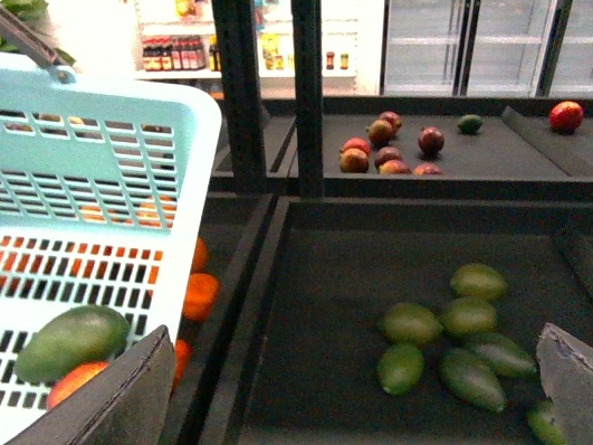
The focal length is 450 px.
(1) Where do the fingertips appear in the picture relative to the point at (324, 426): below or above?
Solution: Above
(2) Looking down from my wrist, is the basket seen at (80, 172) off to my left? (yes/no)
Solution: Yes
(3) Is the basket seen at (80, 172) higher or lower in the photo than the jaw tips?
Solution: Higher
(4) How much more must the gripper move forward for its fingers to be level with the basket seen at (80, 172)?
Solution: 0.297 m
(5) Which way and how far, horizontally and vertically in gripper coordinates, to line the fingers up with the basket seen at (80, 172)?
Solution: 0.214 m to the left and 0.080 m down
